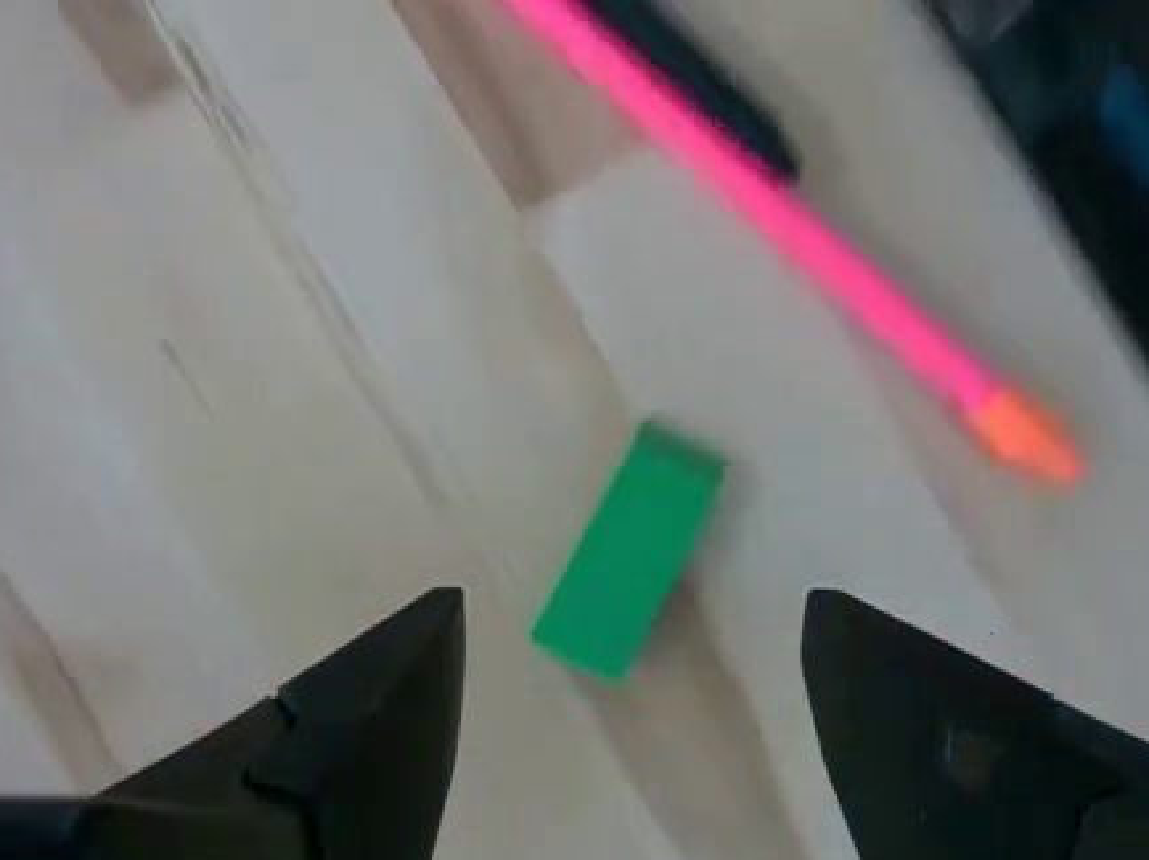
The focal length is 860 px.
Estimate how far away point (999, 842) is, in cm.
6.9
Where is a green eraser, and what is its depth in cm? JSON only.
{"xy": [628, 559], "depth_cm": 16.9}
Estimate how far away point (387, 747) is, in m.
0.072
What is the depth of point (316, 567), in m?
0.171
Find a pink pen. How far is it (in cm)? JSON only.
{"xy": [1004, 419], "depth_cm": 17.3}
